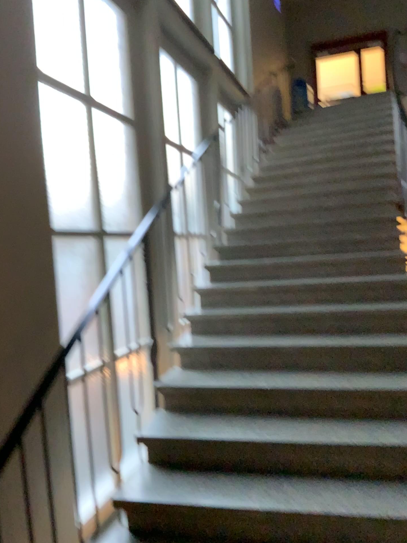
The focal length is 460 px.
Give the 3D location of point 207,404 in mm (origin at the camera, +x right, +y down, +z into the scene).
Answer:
(22, 735, 2550)

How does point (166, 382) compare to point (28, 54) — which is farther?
point (166, 382)

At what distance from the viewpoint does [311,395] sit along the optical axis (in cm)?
243

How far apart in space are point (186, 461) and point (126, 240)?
5.26 ft

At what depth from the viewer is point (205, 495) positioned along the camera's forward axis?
6.58 feet

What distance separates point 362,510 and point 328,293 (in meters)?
1.62

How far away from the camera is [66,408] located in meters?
1.99

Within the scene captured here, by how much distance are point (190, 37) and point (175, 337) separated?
2850 millimetres

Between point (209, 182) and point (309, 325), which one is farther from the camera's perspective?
point (209, 182)

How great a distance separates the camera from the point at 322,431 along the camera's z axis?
220 centimetres

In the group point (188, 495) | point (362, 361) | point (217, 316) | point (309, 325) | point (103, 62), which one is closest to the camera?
point (188, 495)

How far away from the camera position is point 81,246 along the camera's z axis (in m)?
2.90

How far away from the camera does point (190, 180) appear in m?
3.99

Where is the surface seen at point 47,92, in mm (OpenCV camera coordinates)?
(-917, -1051, 2680)

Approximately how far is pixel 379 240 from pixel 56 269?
2.48 metres

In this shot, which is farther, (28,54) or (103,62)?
(103,62)

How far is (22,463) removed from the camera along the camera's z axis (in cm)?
185

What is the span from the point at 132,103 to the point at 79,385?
249 centimetres

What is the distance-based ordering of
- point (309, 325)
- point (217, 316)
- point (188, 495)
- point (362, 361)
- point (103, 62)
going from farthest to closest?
point (103, 62) → point (217, 316) → point (309, 325) → point (362, 361) → point (188, 495)

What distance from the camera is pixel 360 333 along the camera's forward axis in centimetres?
278

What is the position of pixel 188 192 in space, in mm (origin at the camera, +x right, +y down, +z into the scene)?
(-132, -679, 3959)

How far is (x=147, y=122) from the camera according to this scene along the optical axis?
12.1ft

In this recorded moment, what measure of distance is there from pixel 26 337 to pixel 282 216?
292 cm
